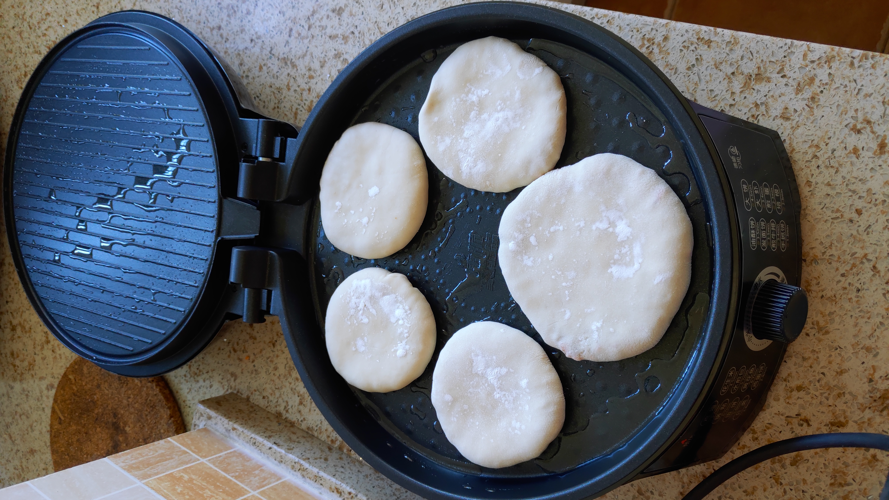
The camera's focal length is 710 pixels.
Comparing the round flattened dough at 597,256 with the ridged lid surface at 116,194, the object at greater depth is the ridged lid surface.
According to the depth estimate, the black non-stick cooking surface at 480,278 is 20 inches from the camera.
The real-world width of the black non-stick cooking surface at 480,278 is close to 11 inches.
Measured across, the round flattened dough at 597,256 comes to 5 inches.
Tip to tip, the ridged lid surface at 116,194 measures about 12 inches.
